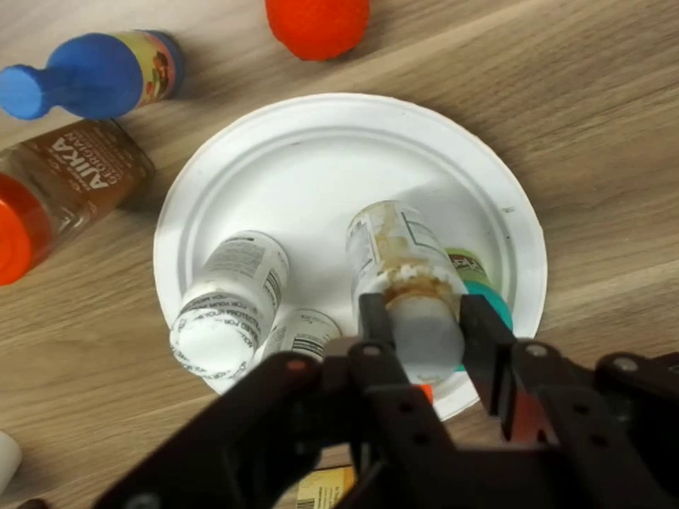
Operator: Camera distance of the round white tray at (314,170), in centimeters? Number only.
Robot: 27.8
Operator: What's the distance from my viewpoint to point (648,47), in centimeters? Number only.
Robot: 24.5
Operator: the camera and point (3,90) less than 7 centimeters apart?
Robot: No
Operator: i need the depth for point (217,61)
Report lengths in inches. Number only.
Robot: 10.3
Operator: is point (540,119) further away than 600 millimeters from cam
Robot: No
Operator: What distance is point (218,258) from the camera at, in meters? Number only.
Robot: 0.268
